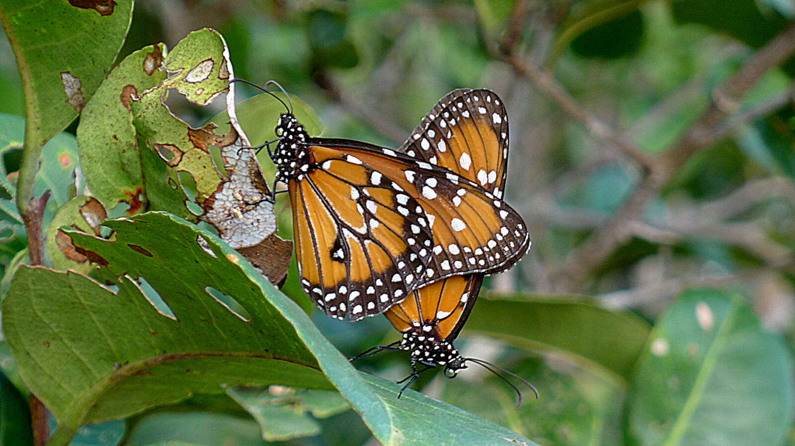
The range from the camera to the lower butterfly at <455, 292> is 21 cm.
The picture puts the thin twig at <37, 259> at a depth of 15 cm.
Looking through the camera, the damaged leaf at <181, 149> is about 15 cm away.
Behind the spot at pixel <64, 56>, at a greater camera distance, sits the spot at pixel <696, 364>, by 10 cm.
